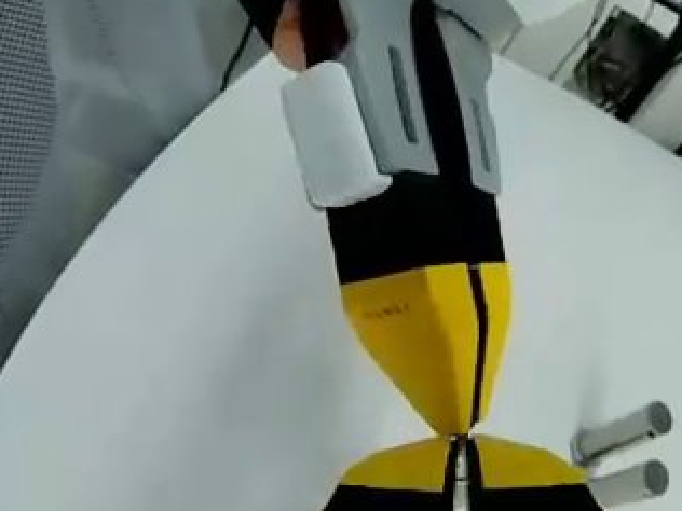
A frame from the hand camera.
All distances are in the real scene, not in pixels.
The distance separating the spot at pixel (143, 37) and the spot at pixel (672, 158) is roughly sixty centimetres.
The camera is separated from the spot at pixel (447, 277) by ten centimetres.
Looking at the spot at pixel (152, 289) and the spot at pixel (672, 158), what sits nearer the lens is the spot at pixel (152, 289).
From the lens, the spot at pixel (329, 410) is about twenty-two centimetres away.
